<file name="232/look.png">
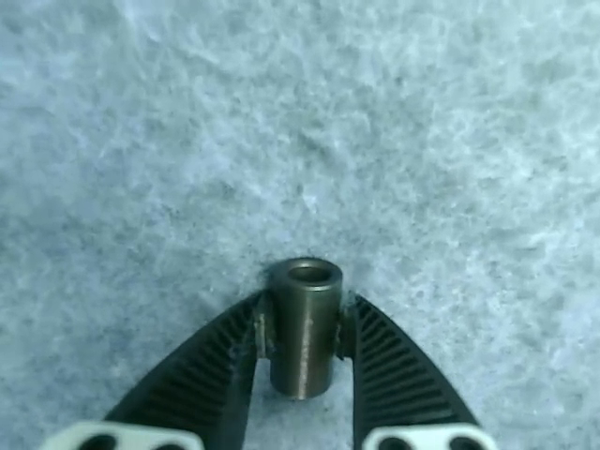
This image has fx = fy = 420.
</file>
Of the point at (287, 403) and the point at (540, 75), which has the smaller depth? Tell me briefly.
the point at (540, 75)
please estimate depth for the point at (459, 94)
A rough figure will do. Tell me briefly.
About 0.10 meters from the camera.
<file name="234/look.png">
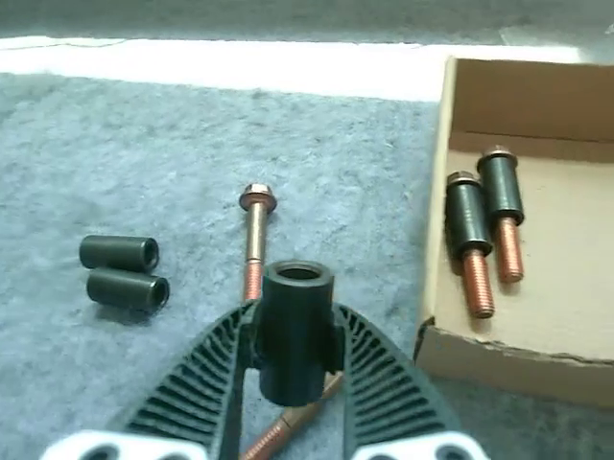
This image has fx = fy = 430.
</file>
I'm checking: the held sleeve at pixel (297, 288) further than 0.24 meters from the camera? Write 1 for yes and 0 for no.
0
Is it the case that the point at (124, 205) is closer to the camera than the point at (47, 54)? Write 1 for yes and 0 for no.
1
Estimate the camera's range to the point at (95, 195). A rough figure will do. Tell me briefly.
It's 0.26 meters away.
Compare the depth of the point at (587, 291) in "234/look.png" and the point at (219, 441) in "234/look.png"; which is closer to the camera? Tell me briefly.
Should be the point at (219, 441) in "234/look.png".
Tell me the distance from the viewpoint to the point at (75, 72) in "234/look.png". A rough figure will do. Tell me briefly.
Its depth is about 0.35 meters.
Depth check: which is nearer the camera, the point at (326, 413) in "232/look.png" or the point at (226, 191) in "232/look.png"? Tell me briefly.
The point at (226, 191) in "232/look.png".
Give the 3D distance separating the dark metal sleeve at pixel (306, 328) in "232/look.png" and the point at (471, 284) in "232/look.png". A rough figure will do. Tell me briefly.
I get 0.05 meters.
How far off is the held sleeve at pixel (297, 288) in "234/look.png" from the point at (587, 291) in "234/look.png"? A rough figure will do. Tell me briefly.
0.15 meters
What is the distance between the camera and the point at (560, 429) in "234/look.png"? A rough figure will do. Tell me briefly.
0.17 meters or so.
